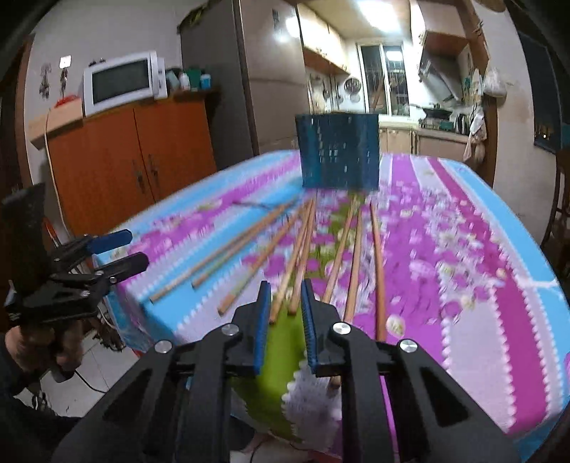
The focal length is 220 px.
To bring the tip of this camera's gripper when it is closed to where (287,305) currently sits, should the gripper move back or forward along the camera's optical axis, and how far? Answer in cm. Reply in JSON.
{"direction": "forward", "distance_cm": 3.9}

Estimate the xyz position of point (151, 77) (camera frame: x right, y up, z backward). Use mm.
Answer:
(-579, 681, -615)

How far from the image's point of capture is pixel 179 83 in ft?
2.599

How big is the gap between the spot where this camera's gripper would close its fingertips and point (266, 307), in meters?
0.031

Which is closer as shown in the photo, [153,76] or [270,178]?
[270,178]

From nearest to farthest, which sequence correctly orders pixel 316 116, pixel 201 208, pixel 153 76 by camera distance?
pixel 316 116 → pixel 201 208 → pixel 153 76

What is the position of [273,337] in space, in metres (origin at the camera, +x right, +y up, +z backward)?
(-0.009, -0.072, -0.142)

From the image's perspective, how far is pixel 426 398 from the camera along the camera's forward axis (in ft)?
0.133

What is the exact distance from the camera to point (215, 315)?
0.166 m

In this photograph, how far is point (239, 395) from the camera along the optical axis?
0.118 metres

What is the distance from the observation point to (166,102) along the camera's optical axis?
2.512 ft

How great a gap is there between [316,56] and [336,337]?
8.948ft

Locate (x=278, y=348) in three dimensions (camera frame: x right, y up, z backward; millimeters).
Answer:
(-5, -76, -134)

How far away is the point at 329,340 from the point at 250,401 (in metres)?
0.087

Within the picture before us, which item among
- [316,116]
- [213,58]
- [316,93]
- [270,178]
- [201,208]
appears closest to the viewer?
[316,116]

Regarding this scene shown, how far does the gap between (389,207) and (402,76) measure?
371.8cm

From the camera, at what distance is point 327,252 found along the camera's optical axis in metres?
0.224

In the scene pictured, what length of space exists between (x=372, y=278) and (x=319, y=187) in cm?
24.7

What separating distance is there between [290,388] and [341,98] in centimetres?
383.5

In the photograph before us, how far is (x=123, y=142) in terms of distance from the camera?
0.654 m

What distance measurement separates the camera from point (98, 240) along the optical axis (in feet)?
0.588

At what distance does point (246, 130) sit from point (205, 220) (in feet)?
2.761

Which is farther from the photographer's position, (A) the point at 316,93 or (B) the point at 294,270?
(A) the point at 316,93

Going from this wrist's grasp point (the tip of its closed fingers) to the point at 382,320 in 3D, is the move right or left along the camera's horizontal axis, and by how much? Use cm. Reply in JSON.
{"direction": "right", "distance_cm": 6.7}

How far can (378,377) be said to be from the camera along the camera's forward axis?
0.052 metres

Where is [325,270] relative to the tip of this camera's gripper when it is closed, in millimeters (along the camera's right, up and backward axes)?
(36, 4, -70)
